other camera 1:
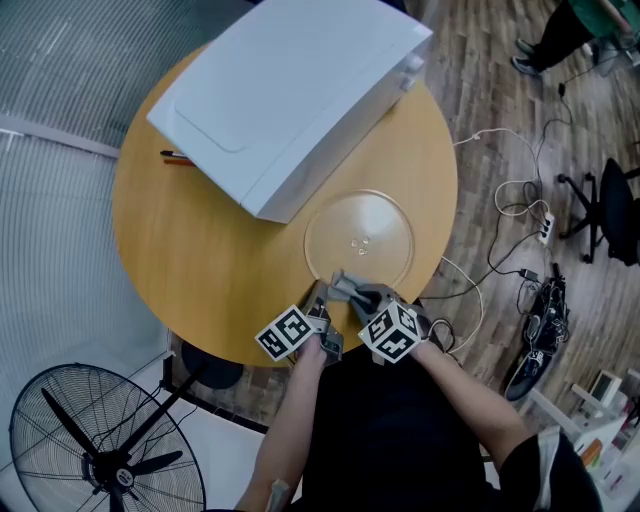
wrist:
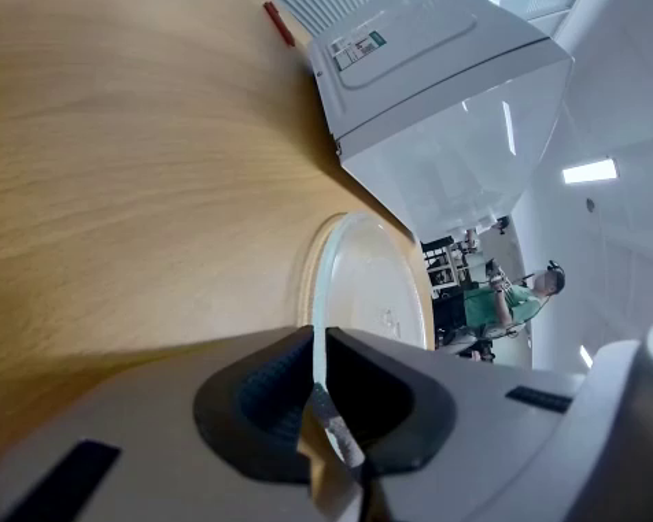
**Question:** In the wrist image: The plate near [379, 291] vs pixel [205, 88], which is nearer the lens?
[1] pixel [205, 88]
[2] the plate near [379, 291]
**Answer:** [1]

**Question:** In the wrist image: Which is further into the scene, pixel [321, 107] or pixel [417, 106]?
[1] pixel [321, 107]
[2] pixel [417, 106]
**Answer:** [1]

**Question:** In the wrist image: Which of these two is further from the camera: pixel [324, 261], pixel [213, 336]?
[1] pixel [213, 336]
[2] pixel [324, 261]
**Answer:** [2]

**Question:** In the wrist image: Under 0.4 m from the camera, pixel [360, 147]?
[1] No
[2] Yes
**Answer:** [2]

